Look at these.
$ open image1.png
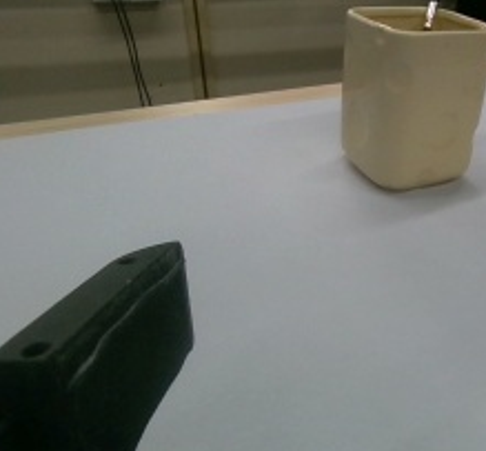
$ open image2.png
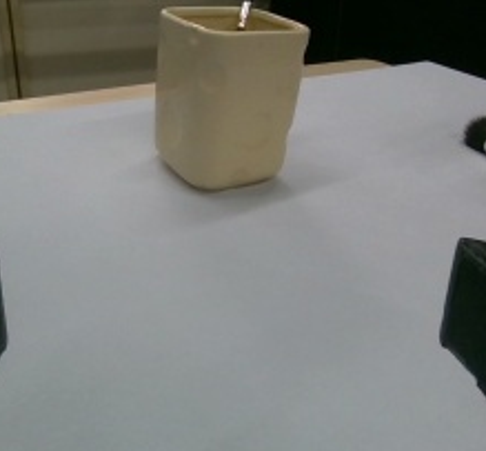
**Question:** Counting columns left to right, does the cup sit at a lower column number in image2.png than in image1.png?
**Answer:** yes

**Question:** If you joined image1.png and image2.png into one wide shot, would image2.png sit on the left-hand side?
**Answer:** no

